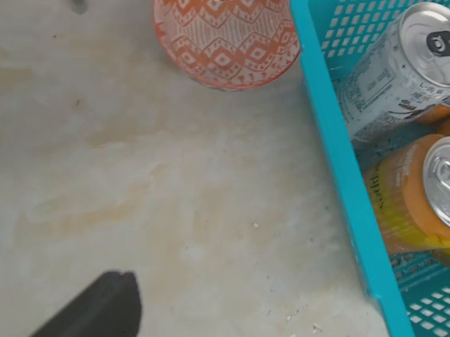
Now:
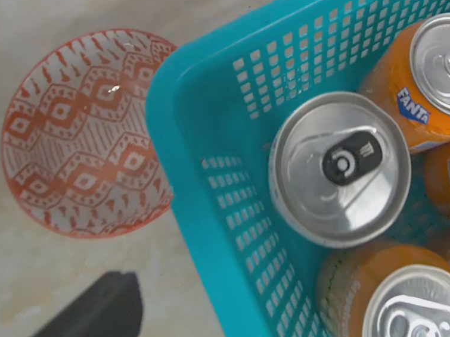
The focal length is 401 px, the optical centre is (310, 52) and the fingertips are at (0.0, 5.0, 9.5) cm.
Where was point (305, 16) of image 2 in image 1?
out of view
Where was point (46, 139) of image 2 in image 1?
[172, 14]
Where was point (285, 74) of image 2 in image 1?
[370, 20]
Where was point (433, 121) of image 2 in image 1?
out of view
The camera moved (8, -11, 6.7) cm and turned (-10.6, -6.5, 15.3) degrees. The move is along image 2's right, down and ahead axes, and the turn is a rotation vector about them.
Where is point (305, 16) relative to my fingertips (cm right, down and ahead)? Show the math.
Same point in image 1: out of view, so can't triangulate
Estimated depth ≈ 22.8 cm
Right of the camera = (x - centre x) * depth / focal length = (305 - 310) * 22.8 / 401 = -0.3 cm
Down from the camera = (y - centre y) * depth / focal length = (16 - 52) * 22.8 / 401 = -2.0 cm
From the fingertips = (right, down, depth) - fingertips = (-0.3, -2.0, 22.8) - (0.0, 5.0, 9.5) = (-0.3, -7.0, 13.3) cm
Between the fingers? no
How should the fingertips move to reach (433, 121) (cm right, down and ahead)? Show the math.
Same point in image 1: out of view, so can't triangulate
Estimated depth ≈ 20.4 cm
Right of the camera ≈ 6.2 cm
Down from the camera ≈ 3.3 cm
From the fingertips = (right, down, depth) - fingertips = (6.2, 3.3, 20.4) - (0.0, 5.0, 9.5) = (6.2, -1.7, 10.9) cm
Between the fingers? no
